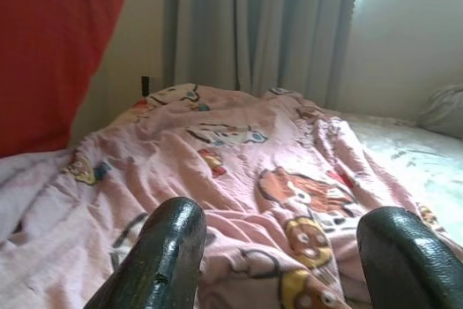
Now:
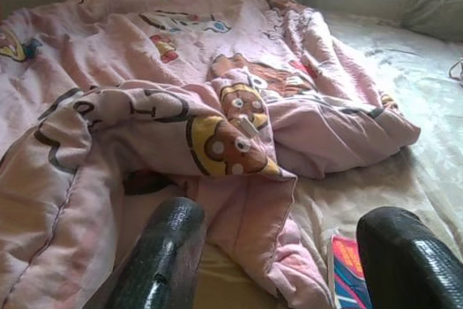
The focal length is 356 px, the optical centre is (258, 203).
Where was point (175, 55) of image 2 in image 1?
[223, 170]
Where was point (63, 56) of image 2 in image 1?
[128, 178]
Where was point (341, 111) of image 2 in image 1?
hidden
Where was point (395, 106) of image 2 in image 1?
[434, 218]
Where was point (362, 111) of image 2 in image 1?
hidden
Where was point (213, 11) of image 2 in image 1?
[250, 122]
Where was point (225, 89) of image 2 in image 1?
[289, 223]
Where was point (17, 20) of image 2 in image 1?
[89, 146]
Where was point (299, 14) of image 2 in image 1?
[327, 123]
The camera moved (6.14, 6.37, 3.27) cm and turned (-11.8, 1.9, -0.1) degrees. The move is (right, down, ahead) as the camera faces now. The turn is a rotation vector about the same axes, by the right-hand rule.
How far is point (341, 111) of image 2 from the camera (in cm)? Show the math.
Match in image 1: hidden, so can't triangulate
Depth by eye ≈ 44.7 cm
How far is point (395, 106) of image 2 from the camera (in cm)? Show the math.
Match in image 1: (434, 218)
Lens distortion: small
Without the rotation = (434, 218) rotated by (11.8, -1.9, 0.1) degrees = (422, 145)
Parallax in y = 145 - 106 = 39 px
Pixels from centre = 145 - 203 = -58 px
Depth = (focal length * move down - pixels from centre * move ahead) / parallax = (356 * 6.37 - (-58) * 3.27) / 39 = (2267.72 - (-189.66)) / 39 = 2457.38 / 39 = 63.0 cm
